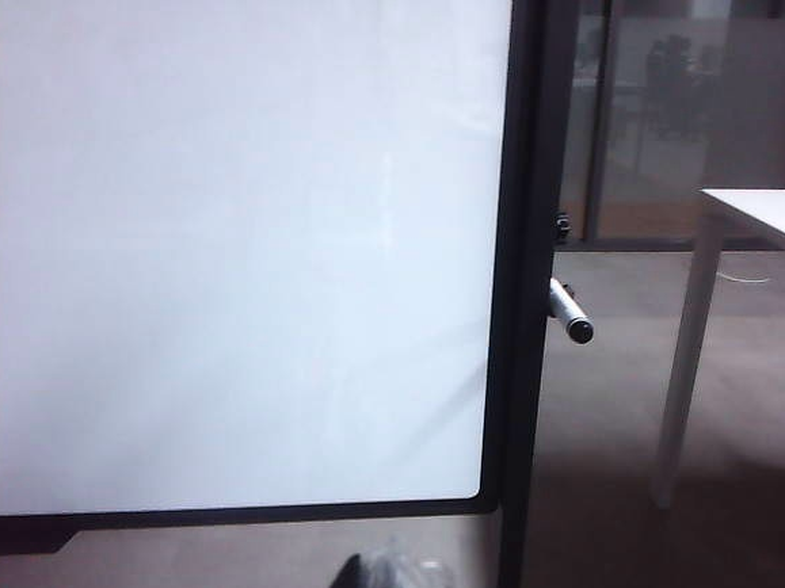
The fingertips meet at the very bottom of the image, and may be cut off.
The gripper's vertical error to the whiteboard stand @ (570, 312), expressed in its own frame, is 12 cm down.
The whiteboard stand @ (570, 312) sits 31 cm from the gripper's fingertips.
